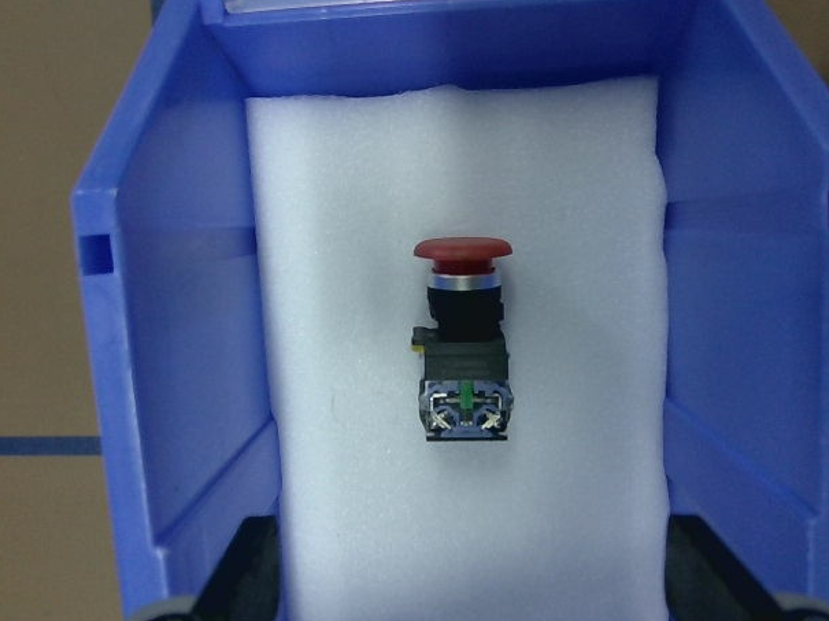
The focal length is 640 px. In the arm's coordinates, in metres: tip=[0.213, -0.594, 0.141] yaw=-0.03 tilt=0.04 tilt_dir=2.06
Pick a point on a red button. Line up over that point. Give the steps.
Red button: pixel (462, 368)
Where the gripper would land: (466, 429)
Offset right in the image ≈ -0.001 m
Offset up in the image ≈ 0.025 m
Image right, in the arm's axes = (cos(yaw), sin(yaw)) = (cos(-0.03), sin(-0.03)) = (1.000, -0.030)
Image up, in the arm's axes = (-sin(yaw), cos(yaw)) = (0.030, 1.000)
Move = offset right · image right + offset up · image up = -0.001 · (1.000, -0.030) + 0.025 · (0.030, 1.000) = (0.000, 0.025) m
Goal = tip + move = (0.213, -0.594) + (0.000, 0.025) = (0.213, -0.569) m
Distance to move = √(0.000² + 0.025²) = 0.025 m
Lined up already (within 0.02 m)? 0.025 ≥ 0.02, so no
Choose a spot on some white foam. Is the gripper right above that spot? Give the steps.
White foam: pixel (328, 241)
Where the gripper would land: (466, 429)
Offset right in the image ≈ -0.056 m
Offset up in the image ≈ 0.075 m
Image right, in the arm's axes = (cos(yaw), sin(yaw)) = (cos(-0.03), sin(-0.03)) = (1.000, -0.030)
Image up, in the arm's axes = (-sin(yaw), cos(yaw)) = (0.030, 1.000)
Move = offset right · image right + offset up · image up = -0.056 · (1.000, -0.030) + 0.075 · (0.030, 1.000) = (-0.054, 0.077) m
Goal = tip + move = (0.213, -0.594) + (-0.054, 0.077) = (0.159, -0.517) m
Distance to move = √((-0.054)² + 0.077²) = 0.094 m
Lined up (within 0.02 m)? 0.094 ≥ 0.02, so no
